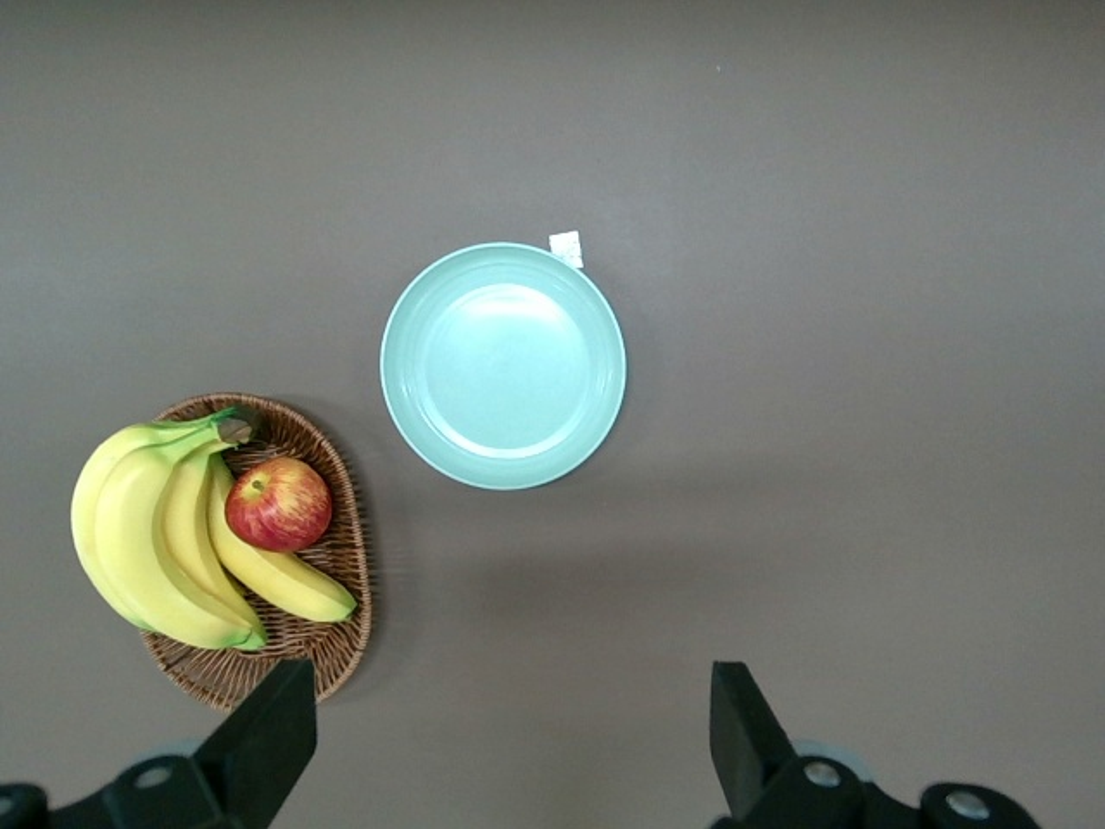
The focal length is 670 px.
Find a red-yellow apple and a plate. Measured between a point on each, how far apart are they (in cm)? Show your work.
Red-yellow apple: at (278, 505), depth ≈ 51.1 cm
Plate: at (505, 349), depth ≈ 55.4 cm
Offset across the image ≈ 21.0 cm
Depth offset = 55.4 - 51.1 = 4.3 cm
Straight-line distance = √(offset across the image² + depth offset²) = √(21.0² + 4.3²) = 21.4 cm
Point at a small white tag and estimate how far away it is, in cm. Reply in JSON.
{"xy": [565, 246], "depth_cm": 54.9}
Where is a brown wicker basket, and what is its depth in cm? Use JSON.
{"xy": [220, 677], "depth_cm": 57.9}
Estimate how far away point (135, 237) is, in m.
0.563
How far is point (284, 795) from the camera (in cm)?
13.4
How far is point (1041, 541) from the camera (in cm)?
55.9
